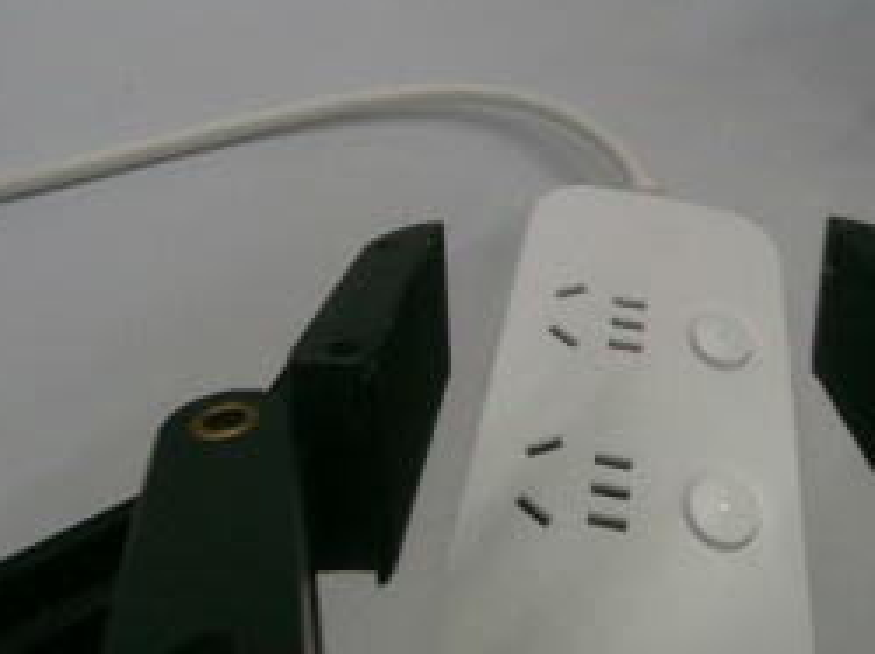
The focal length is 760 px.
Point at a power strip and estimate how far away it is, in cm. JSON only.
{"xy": [628, 550], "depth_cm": 14.1}
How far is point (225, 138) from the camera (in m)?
0.25
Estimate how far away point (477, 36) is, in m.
0.31
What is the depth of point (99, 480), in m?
0.17
